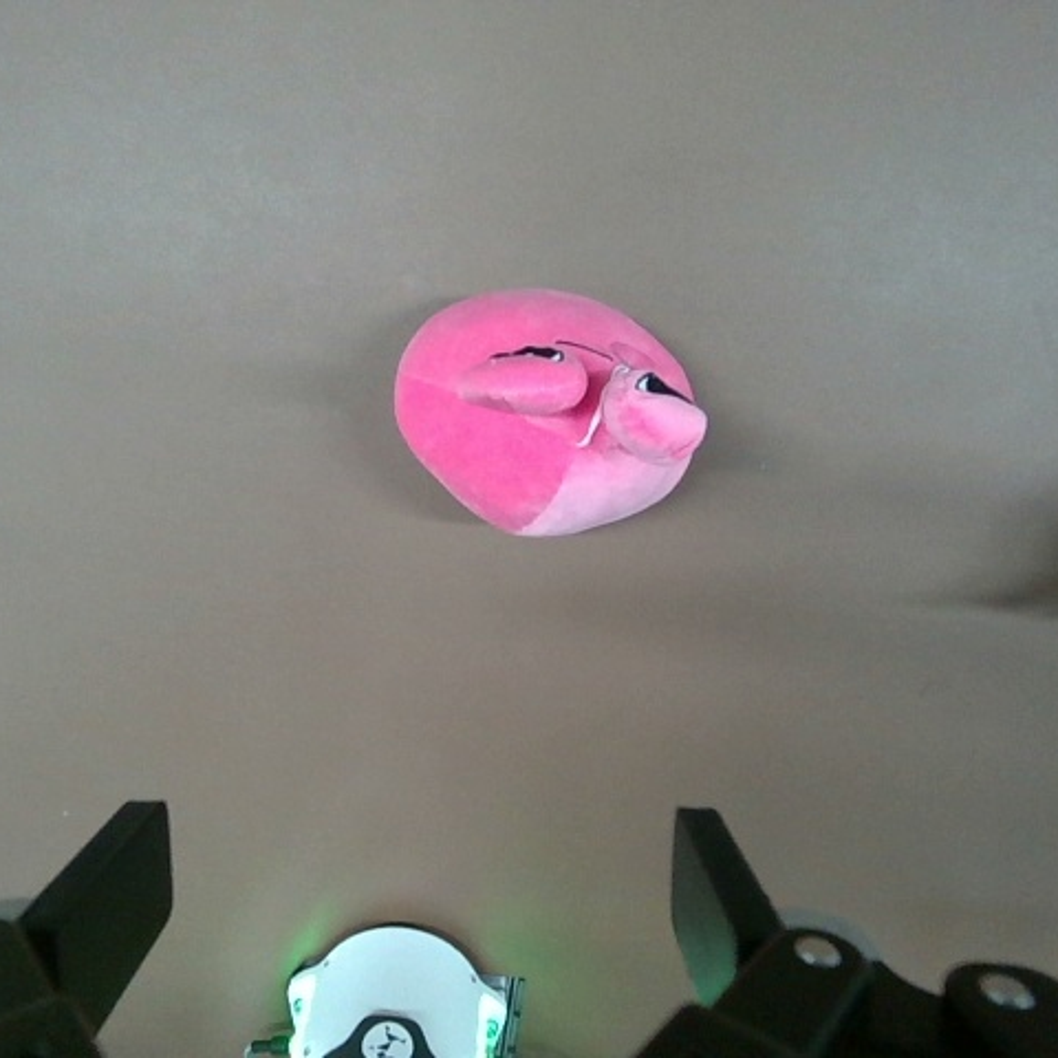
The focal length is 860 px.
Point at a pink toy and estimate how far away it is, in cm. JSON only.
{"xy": [545, 408], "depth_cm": 41.5}
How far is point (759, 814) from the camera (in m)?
0.665
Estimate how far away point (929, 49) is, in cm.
53.0
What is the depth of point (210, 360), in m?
0.592
